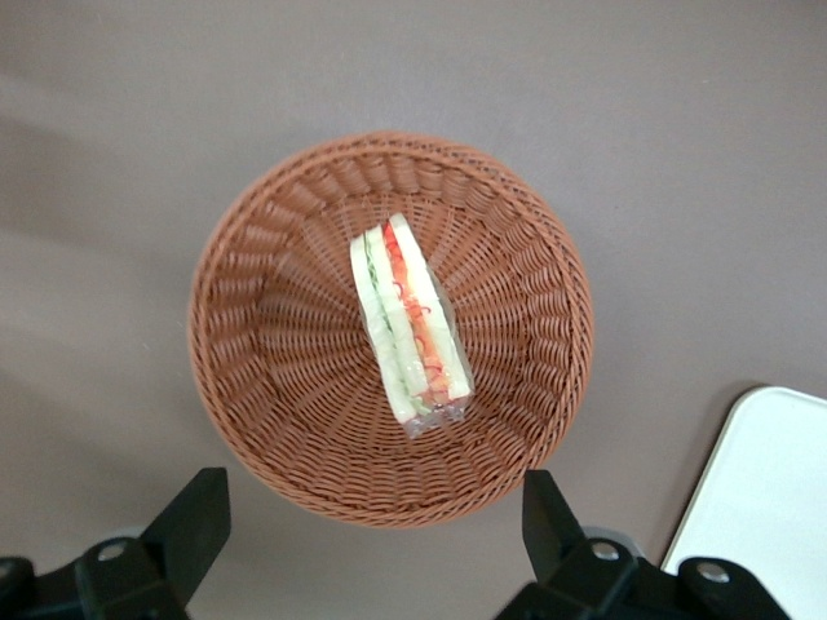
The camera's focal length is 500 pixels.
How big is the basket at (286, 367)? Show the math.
Actual size ≈ 28.8 cm
Opposite edges: (189, 329), (591, 329)
Size in pixels = 591 - 189 = 402 px
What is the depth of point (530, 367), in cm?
40.0
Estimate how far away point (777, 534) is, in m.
0.442
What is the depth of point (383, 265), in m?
0.345
